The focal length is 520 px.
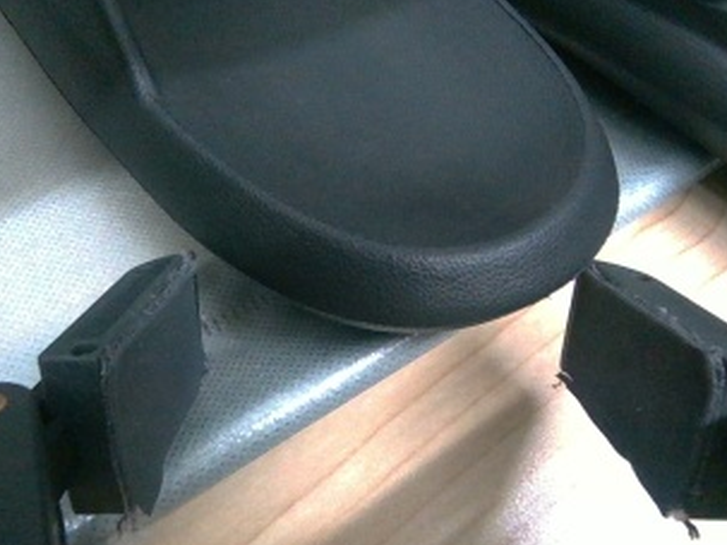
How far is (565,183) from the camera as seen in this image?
0.279 ft

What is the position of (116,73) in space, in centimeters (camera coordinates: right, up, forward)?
(-4.1, 3.3, 8.4)

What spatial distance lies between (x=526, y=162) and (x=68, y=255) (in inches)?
3.79

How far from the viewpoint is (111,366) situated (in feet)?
0.197

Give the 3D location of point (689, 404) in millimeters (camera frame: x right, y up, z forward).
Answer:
(42, -17, 68)

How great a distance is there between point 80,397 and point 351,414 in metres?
0.056

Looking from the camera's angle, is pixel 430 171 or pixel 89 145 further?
pixel 89 145

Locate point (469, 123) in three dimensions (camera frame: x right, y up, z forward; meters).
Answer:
(0.018, 0.026, 0.091)

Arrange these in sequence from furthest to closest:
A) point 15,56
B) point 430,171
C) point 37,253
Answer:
point 15,56, point 37,253, point 430,171

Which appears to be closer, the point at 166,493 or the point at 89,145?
the point at 166,493

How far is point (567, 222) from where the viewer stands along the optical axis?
0.082 meters

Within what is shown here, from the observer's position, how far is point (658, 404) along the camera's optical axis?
0.074 m

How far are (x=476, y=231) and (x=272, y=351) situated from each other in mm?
48

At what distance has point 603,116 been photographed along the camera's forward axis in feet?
0.475

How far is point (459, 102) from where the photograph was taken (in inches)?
3.68

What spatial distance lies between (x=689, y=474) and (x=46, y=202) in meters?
0.133

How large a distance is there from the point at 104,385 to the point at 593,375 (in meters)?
0.073

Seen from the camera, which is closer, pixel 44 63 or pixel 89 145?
pixel 44 63

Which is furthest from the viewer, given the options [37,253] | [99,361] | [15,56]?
[15,56]

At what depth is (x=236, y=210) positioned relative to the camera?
86 mm

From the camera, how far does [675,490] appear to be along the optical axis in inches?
2.81

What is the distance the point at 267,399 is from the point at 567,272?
0.189 ft

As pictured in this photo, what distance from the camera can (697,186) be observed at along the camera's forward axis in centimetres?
15.0
